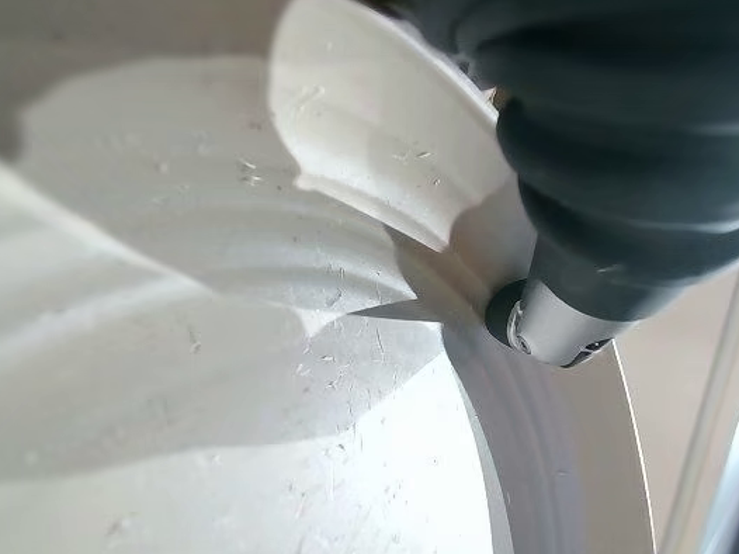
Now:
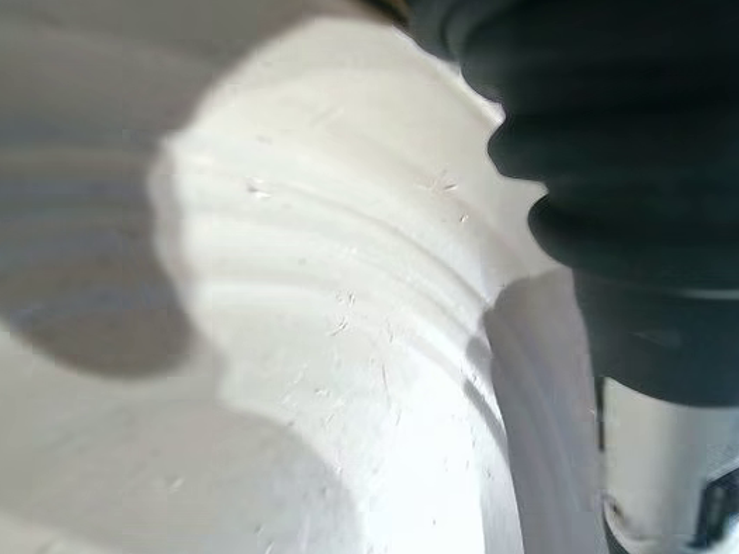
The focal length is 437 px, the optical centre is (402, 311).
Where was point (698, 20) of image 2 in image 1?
on the gripper
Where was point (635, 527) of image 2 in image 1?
moved
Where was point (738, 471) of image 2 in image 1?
on the gripper
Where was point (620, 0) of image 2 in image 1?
on the gripper
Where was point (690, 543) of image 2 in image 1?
on the gripper
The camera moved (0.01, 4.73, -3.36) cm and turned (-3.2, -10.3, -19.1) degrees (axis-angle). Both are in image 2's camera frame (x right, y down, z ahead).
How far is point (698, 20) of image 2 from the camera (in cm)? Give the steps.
Match in image 1: it moves with the camera, so can't triangulate
Estimated depth ~ 3.3 cm
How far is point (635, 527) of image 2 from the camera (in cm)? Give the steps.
Match in image 1: it moved, so can't triangulate
Estimated depth ~ 7.7 cm
